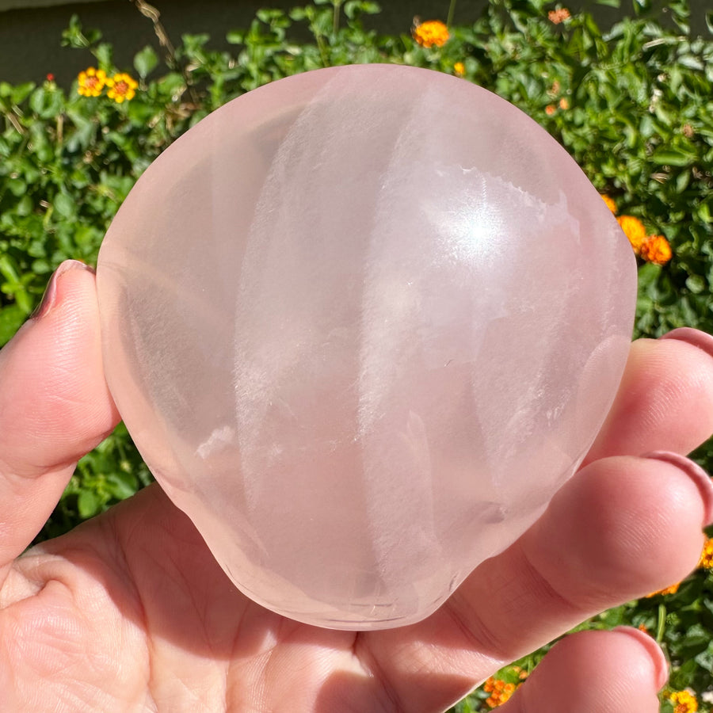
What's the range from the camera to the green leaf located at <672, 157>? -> 48.5 cm
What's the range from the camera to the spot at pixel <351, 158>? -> 31.7 cm
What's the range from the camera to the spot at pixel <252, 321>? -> 31.0 cm
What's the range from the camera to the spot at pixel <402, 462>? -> 31.2 cm
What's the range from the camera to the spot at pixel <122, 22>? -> 61.8 cm
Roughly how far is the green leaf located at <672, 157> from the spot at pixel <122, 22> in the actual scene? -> 30.1 cm
